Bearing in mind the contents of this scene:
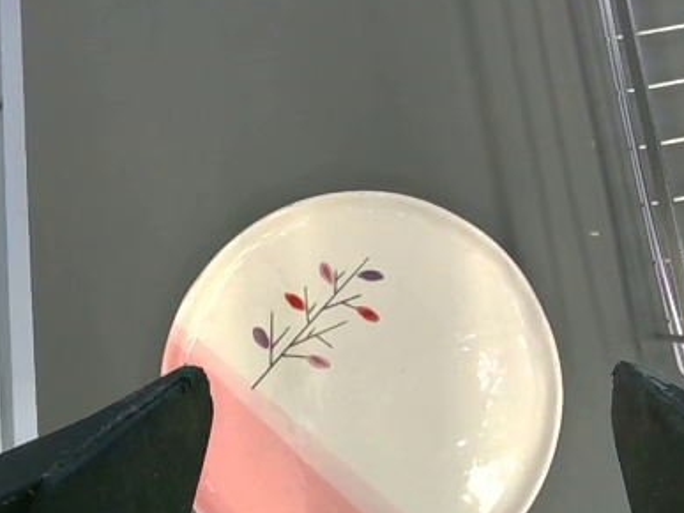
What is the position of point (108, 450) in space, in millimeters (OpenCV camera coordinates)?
(-34, 28, 103)

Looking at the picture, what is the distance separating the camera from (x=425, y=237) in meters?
0.366

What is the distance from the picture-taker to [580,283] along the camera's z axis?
1.172 ft

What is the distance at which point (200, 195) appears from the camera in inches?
15.72

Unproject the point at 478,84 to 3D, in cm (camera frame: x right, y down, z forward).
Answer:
(7.6, -9.5, 38.3)

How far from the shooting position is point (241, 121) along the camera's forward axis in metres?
0.402

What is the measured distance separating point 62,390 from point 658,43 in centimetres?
38.2

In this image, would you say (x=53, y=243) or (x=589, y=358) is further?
(x=53, y=243)

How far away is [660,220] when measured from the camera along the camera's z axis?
13.97 inches

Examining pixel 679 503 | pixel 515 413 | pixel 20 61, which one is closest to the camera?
pixel 679 503

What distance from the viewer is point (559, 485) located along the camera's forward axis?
1.125ft

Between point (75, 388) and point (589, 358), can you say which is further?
point (75, 388)

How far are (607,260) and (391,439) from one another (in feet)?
0.486

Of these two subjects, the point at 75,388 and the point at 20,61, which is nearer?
the point at 75,388

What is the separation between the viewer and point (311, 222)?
37.7cm

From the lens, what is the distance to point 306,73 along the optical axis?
0.400m

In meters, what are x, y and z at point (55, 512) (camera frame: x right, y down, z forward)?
(-0.036, 0.032, 0.088)

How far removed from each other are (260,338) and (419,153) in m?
0.133

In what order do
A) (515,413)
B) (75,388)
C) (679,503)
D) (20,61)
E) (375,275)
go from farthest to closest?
1. (20,61)
2. (75,388)
3. (375,275)
4. (515,413)
5. (679,503)

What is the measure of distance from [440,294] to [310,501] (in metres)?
0.128

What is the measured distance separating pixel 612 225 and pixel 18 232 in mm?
339

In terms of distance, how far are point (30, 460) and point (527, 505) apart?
29.0cm

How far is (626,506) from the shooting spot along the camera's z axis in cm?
33.6
